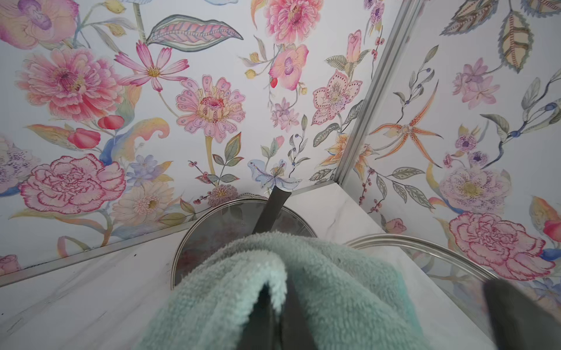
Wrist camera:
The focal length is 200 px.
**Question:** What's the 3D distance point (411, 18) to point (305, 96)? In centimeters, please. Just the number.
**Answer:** 32.0

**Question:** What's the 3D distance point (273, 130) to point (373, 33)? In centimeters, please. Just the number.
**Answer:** 35.0

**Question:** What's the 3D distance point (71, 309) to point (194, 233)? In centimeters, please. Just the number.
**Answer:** 24.0

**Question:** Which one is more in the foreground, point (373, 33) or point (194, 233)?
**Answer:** point (194, 233)

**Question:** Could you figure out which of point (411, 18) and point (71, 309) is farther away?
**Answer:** point (411, 18)

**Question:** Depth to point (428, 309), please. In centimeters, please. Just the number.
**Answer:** 45.9

